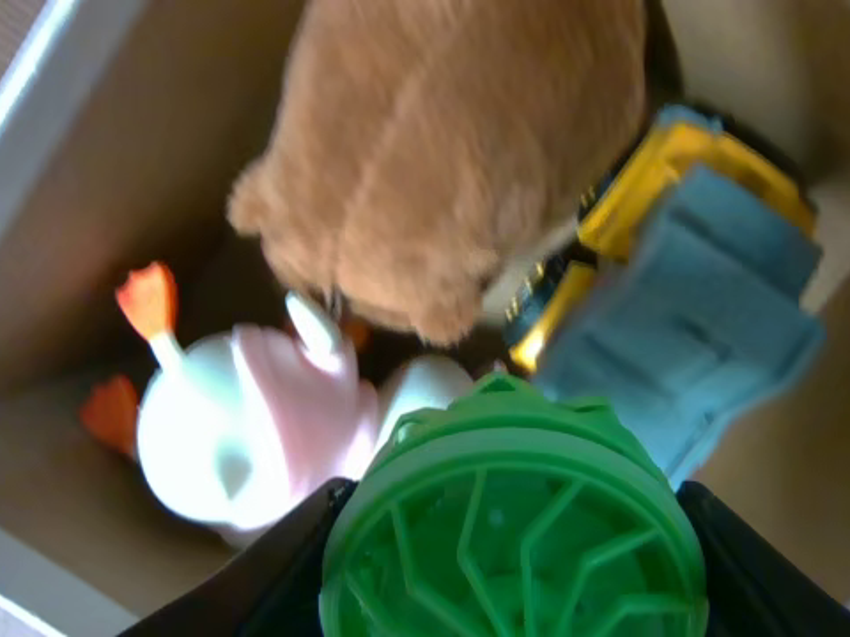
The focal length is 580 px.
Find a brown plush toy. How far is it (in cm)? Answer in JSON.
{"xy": [463, 112], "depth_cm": 11.2}
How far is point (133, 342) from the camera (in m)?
0.183
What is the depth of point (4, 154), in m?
0.100
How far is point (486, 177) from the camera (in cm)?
11.8
